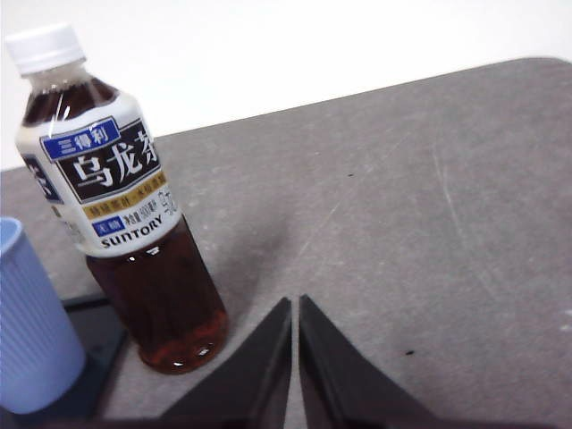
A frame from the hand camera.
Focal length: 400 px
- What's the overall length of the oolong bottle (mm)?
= 210
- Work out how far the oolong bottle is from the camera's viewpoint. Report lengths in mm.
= 205
